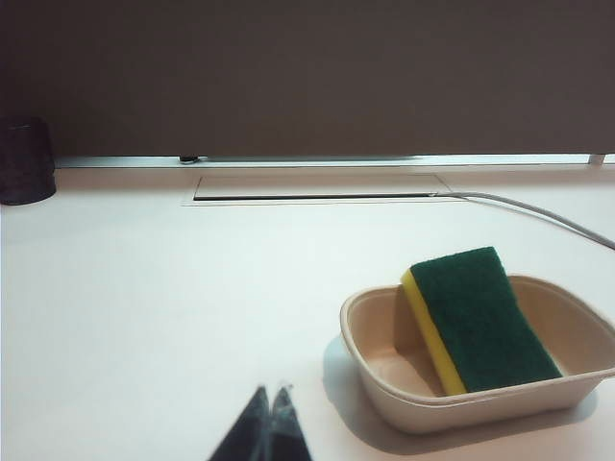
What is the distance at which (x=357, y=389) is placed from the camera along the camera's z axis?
305 mm

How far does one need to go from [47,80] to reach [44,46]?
0.144 ft

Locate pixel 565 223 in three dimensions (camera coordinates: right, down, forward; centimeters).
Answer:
(31.3, -1.0, 54.9)

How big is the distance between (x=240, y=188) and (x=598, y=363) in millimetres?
469

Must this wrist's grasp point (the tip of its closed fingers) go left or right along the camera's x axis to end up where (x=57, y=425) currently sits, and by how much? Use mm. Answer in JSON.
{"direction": "left", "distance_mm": 152}

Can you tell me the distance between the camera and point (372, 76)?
63.2cm

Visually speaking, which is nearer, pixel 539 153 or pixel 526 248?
pixel 526 248

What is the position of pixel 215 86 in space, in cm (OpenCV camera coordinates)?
(-14.2, -20.6, 62.2)

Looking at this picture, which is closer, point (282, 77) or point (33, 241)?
point (33, 241)

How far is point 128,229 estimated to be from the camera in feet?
1.67

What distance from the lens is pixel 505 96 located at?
0.67 m

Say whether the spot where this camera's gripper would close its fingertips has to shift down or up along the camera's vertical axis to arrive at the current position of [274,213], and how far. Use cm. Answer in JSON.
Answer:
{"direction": "up", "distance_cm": 6.1}

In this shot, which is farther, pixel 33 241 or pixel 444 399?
pixel 33 241

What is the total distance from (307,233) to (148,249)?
175mm

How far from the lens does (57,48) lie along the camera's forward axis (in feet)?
1.90

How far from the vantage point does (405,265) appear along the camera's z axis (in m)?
0.45

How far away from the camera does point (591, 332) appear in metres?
0.31

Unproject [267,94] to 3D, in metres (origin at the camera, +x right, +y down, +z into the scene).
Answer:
(-0.070, -0.199, 0.633)

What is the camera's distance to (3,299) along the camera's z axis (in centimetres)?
38.5

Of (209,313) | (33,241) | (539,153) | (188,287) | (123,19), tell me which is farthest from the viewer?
(539,153)

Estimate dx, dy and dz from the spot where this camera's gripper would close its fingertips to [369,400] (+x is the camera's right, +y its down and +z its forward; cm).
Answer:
(4.6, 7.7, 20.3)

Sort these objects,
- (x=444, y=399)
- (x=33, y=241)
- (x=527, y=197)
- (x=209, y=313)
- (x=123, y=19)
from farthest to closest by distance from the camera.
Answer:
(x=527, y=197)
(x=123, y=19)
(x=33, y=241)
(x=209, y=313)
(x=444, y=399)

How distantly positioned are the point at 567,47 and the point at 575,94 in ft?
0.25

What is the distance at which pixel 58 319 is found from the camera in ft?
1.19

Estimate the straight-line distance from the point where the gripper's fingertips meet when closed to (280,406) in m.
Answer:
0.21

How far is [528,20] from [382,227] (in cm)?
37.1

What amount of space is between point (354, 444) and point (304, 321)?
0.391 ft
